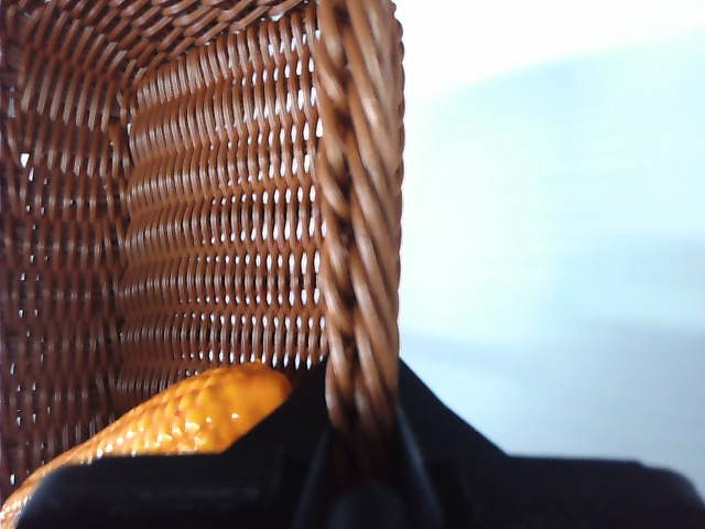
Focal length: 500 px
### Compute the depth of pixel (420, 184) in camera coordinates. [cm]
About 34.2 cm from the camera.

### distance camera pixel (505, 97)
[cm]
Somewhere near 32.8 cm.

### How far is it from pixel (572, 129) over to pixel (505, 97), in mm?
Looks like 55 mm.

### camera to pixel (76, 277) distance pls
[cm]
It's 22.4 cm away.

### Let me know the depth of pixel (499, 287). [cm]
Around 28.5 cm.

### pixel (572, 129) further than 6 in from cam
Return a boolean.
True

